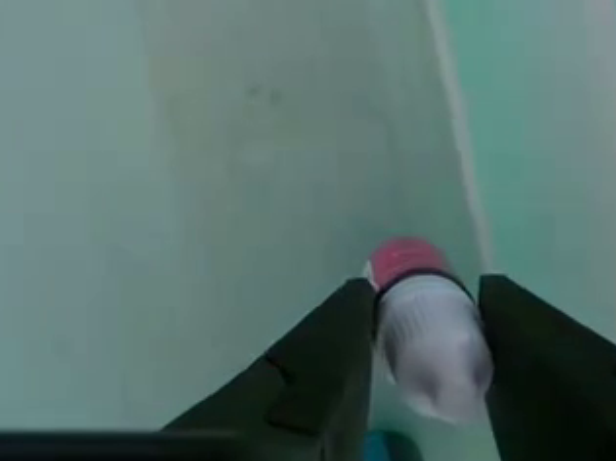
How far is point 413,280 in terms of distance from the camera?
99mm

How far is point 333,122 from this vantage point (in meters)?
0.14

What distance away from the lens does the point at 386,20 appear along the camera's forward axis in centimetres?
13.7

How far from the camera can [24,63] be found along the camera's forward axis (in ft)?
0.45

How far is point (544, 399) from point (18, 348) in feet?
0.37

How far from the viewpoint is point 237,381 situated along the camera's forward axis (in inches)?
2.72

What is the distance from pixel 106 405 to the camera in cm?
14.5

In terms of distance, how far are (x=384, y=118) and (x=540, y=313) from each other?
6.6 centimetres

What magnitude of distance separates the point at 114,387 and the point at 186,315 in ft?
0.07

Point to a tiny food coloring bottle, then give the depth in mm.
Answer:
(425, 335), 89 mm

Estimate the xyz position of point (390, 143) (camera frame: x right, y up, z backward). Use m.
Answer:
(0.019, 0.019, -0.140)

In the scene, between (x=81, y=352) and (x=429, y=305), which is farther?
(x=81, y=352)

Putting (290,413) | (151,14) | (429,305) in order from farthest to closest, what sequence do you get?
1. (151,14)
2. (429,305)
3. (290,413)

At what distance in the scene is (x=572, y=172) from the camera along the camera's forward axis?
0.461ft

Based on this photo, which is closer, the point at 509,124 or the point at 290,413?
the point at 290,413

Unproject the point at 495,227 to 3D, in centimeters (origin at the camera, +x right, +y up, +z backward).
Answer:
(4.3, 0.1, -14.1)

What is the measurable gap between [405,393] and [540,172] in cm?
7.3

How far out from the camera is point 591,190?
0.463ft
